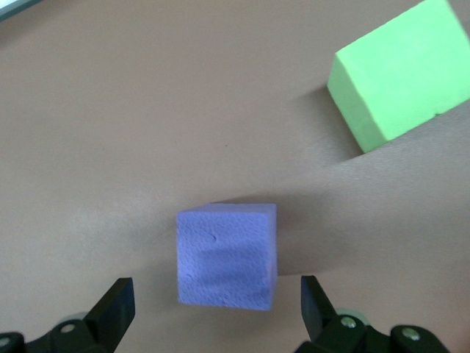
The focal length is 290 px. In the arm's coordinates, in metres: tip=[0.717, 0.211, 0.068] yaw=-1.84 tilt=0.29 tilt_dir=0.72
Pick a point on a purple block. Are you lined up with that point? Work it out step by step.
Purple block: at (226, 255)
Spot straight below the gripper: (218, 281)
Gap right in the picture ≈ 0.005 m
Gap up in the picture ≈ 0.015 m
Picture right, in the arm's axes = (cos(yaw), sin(yaw)) = (cos(-1.84), sin(-1.84)) = (-0.266, -0.964)
Picture up, in the arm's axes = (-sin(yaw), cos(yaw)) = (0.964, -0.266)
Move = gap right × picture right + gap up × picture up = 0.005 × (-0.266, -0.964) + 0.015 × (0.964, -0.266) = (0.013, -0.009) m
New position = tip + move = (0.717, 0.211) + (0.013, -0.009) = (0.730, 0.202) m
Length of the move = √(0.013² + (-0.009)²) = 0.016 m
Lined up (within 0.02 m)? 0.016 < 0.02, so yes
